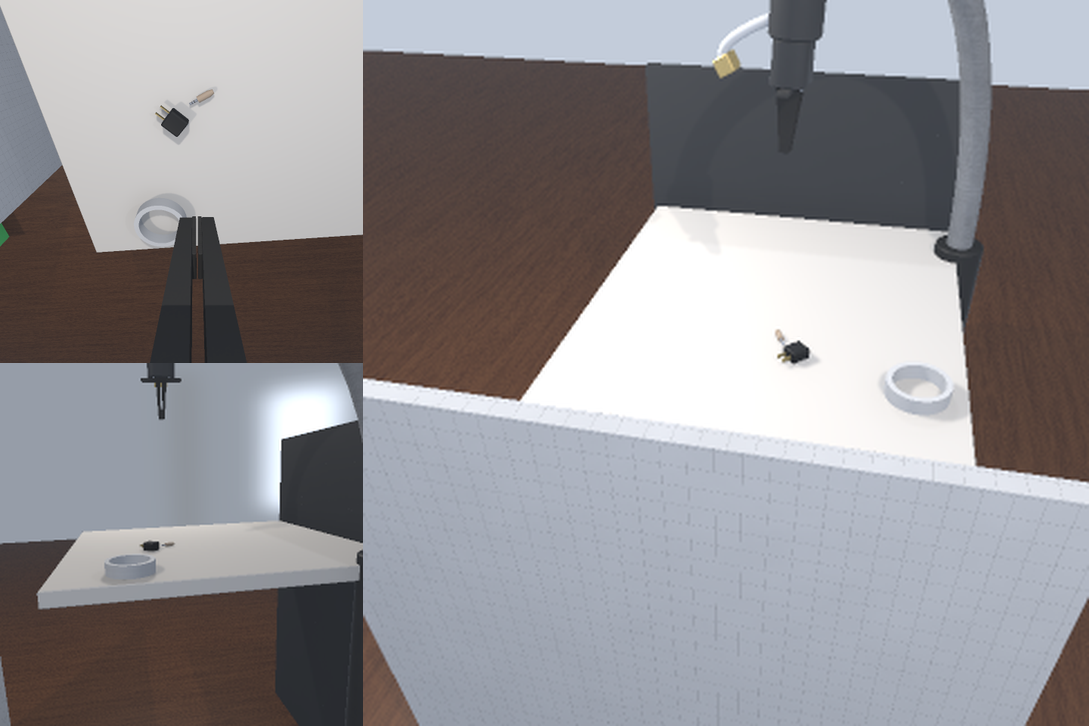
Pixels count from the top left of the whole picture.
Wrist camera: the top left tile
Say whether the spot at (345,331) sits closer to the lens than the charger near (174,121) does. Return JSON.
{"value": false}

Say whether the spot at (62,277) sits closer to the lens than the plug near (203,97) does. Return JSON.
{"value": false}

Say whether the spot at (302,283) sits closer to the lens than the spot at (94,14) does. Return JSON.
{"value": false}

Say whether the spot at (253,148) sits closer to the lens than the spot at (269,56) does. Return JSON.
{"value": false}

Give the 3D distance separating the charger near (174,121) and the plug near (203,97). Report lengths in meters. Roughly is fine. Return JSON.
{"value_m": 0.05}

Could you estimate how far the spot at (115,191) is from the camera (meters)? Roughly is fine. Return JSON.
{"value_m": 0.48}

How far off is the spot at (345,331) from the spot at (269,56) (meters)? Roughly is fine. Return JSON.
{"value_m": 2.11}

